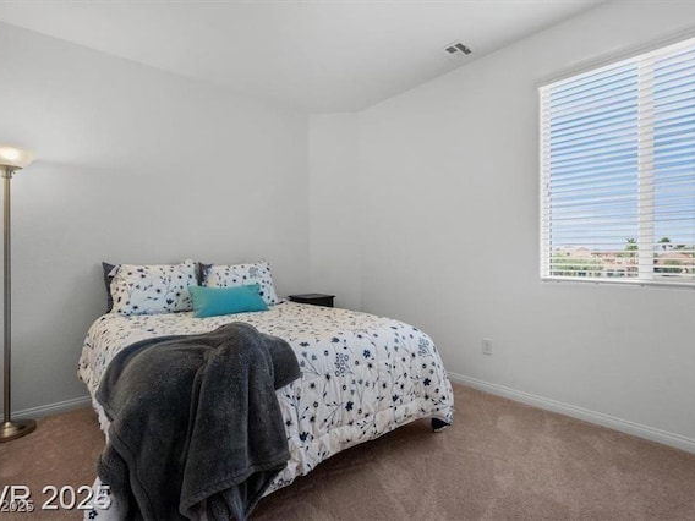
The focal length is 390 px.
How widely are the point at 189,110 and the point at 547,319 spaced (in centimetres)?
338

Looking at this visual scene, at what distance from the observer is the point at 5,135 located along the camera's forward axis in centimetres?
264

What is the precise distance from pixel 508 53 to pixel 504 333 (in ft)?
6.93

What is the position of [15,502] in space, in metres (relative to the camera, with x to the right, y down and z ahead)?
(-1.46, 1.06, 1.74)

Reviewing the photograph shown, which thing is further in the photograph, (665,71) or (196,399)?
(665,71)

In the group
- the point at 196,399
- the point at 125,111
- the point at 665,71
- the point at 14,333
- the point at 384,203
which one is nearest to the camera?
the point at 196,399

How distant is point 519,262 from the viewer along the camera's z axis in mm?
2842

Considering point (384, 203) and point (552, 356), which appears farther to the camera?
point (384, 203)

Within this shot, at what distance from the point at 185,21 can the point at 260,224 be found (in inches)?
71.2

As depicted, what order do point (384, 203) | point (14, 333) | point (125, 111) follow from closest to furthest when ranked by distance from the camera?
point (14, 333), point (125, 111), point (384, 203)

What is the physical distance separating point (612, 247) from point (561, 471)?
4.56 ft

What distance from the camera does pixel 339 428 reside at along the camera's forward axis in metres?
1.86

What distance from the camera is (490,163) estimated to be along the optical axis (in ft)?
9.89

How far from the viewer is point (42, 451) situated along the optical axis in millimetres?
2173

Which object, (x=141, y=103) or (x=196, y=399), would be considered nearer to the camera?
(x=196, y=399)

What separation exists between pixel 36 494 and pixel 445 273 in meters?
2.92

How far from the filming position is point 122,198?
309 centimetres

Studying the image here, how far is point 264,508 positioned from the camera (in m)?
1.66

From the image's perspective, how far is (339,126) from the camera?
4.24 metres

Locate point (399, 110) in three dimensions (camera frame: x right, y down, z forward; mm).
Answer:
(509, -1458, 3747)

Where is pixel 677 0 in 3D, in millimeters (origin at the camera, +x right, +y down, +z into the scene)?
(1824, -1438, 2095)

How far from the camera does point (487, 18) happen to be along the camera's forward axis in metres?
2.53

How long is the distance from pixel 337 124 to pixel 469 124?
1601 millimetres
